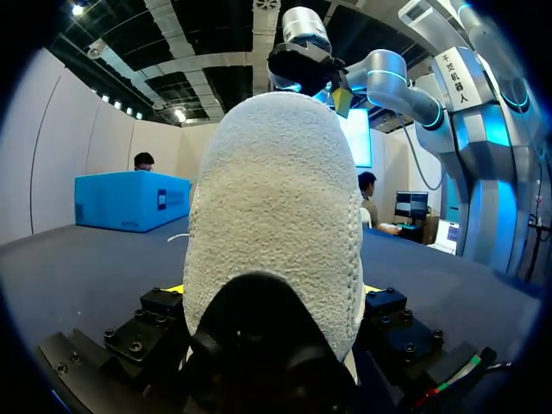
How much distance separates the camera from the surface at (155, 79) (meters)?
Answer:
3.273 meters.
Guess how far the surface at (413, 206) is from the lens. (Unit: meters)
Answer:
1.925 meters.
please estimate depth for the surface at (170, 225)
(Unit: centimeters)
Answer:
44.7 centimeters.
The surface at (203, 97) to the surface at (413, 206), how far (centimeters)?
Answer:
575.1 centimeters.
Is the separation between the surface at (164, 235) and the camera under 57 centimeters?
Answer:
Yes.
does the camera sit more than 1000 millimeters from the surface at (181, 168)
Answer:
Yes.
